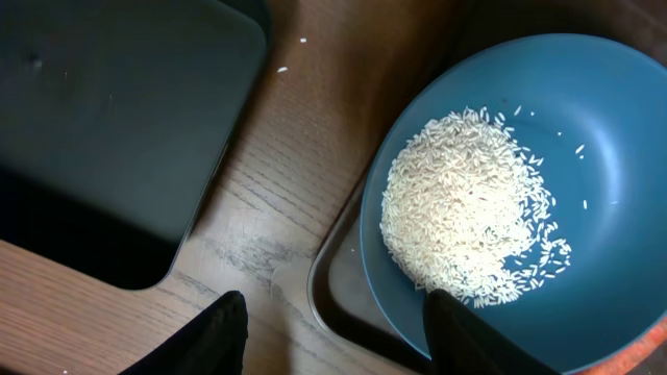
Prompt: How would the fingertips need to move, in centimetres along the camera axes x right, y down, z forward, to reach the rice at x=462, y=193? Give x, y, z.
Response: (8.4, -3.0, 12.7)

